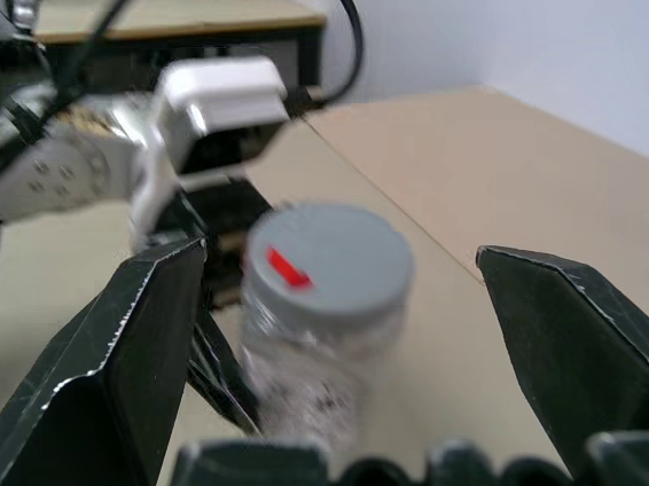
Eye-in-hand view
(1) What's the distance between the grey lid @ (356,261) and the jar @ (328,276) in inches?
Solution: 0.5
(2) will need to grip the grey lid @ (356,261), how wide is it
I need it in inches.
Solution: 2.1
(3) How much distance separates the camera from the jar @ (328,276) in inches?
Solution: 5.4
